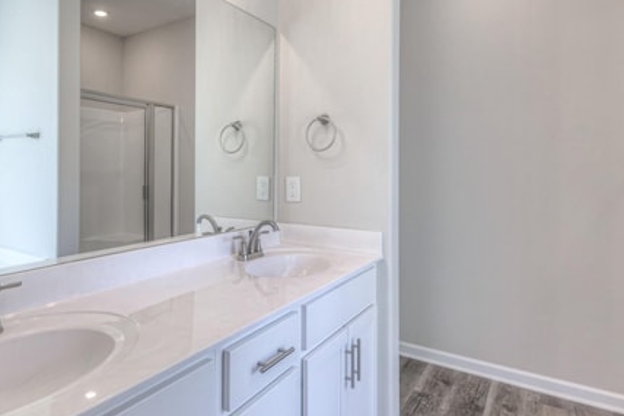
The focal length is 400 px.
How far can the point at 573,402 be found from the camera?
7.73 ft

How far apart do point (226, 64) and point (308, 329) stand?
117 cm

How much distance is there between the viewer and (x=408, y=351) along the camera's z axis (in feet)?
9.09

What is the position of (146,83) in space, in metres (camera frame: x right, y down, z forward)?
(-0.60, -0.45, 1.35)

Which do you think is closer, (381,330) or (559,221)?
(381,330)

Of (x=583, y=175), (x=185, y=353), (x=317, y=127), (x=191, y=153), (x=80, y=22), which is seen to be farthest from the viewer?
(x=583, y=175)

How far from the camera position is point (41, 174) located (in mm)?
1062

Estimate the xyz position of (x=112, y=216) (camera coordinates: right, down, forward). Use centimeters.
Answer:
(-67, 3, 128)

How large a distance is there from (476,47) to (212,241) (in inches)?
75.3

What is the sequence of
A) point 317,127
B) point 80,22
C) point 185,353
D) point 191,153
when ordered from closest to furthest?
point 185,353 → point 80,22 → point 191,153 → point 317,127

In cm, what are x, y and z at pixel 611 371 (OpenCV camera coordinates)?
(148, 80, 230)

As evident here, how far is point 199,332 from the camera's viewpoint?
91 cm

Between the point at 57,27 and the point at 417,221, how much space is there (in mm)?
2220

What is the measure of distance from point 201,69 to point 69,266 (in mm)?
939

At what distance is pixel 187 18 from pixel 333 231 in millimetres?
1105

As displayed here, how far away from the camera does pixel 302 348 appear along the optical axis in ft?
4.10

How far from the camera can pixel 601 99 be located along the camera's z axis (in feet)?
7.15

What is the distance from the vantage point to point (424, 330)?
2.72m

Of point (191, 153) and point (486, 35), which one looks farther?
point (486, 35)

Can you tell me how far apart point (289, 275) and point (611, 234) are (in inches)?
65.6

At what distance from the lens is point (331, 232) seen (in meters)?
1.89

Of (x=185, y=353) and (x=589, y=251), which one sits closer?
(x=185, y=353)

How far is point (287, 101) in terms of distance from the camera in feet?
6.47
